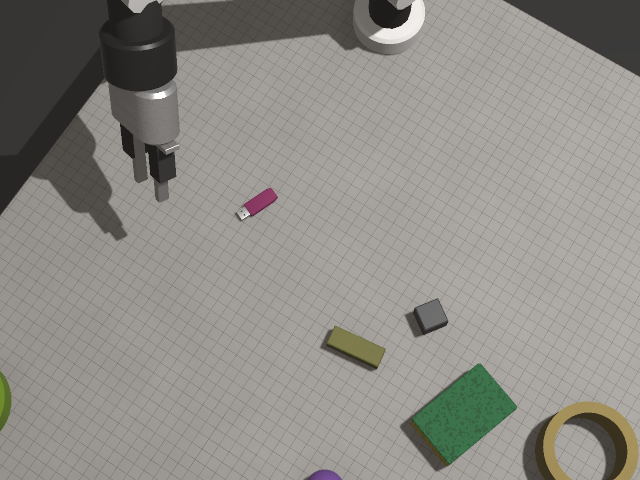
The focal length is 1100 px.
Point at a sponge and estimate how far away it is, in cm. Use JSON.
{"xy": [463, 414], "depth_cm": 117.9}
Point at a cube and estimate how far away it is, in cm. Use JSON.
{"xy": [430, 316], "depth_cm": 121.4}
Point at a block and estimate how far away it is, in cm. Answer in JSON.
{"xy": [355, 347], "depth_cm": 121.3}
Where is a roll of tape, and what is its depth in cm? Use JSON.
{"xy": [600, 417], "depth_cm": 117.6}
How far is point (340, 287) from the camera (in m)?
1.25
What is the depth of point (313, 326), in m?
1.24
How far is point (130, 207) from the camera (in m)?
1.28
